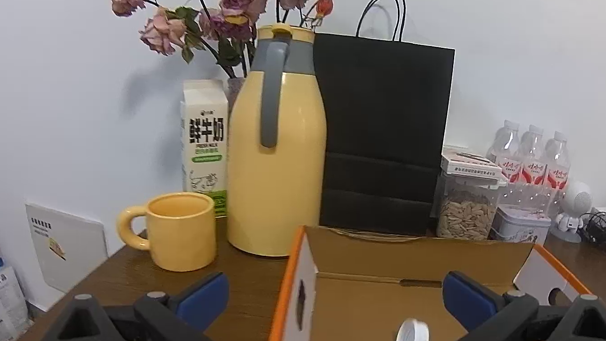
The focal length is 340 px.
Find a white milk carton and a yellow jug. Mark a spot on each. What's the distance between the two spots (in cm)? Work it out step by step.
White milk carton: at (204, 108), depth ≈ 49.1 cm
Yellow jug: at (276, 128), depth ≈ 38.3 cm
Gap across the image ≈ 15.0 cm
Depth gap = 49.1 − 38.3 = 10.8 cm
Distance = √(gap across the image² + depth gap²) = √(15.0² + 10.8²) = 18.5 cm
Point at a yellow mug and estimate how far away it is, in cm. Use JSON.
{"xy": [179, 220], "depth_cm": 36.8}
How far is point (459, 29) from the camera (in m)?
0.576
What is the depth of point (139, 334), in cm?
8.0
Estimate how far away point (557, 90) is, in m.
0.588
